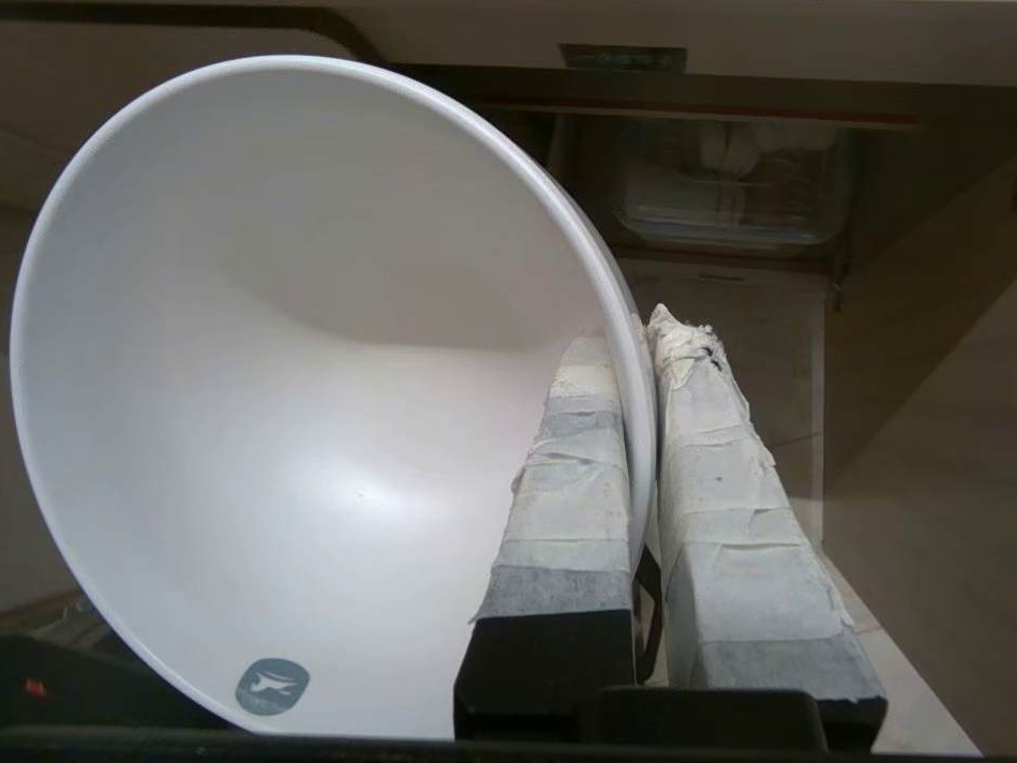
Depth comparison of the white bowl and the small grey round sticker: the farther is the white bowl.
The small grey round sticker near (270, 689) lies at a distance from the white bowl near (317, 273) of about 9 cm.
